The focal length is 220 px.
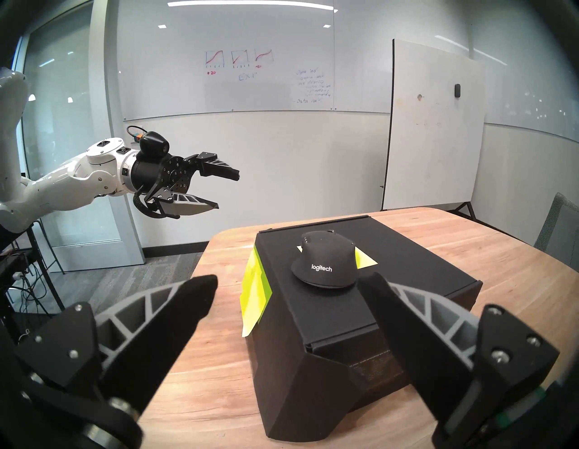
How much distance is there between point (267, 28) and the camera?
154.0cm

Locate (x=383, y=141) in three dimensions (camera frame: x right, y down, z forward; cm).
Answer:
(94.5, -75.2, 207.7)

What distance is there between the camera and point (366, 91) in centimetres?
187.8

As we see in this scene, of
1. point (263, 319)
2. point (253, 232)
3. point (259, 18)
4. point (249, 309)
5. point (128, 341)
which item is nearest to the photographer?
point (128, 341)

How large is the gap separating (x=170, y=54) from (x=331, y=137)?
4.871 ft

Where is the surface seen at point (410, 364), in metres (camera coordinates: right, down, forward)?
(0.045, 0.053, 0.070)

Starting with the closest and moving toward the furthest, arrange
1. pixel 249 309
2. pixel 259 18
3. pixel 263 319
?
pixel 263 319, pixel 249 309, pixel 259 18

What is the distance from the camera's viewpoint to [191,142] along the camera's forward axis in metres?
1.738

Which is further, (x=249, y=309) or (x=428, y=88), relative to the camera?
(x=428, y=88)

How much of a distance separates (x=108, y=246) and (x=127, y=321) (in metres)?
2.299

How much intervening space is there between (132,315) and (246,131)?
1.911 meters

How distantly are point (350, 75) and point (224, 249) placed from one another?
193.2 cm

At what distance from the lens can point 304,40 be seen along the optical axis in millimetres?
1625

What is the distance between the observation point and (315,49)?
1668 mm

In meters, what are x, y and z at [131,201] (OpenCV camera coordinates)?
(-1.345, -0.139, 1.780)

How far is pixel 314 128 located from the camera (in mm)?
1904

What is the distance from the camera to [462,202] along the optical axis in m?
2.275

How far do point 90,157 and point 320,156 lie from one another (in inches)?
72.76

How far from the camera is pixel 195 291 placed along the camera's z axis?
0.089 meters

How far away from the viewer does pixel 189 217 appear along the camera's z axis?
6.421 feet

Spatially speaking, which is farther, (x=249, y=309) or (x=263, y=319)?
(x=249, y=309)

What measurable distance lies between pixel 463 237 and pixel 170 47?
2.158 meters

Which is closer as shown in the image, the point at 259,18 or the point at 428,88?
the point at 259,18
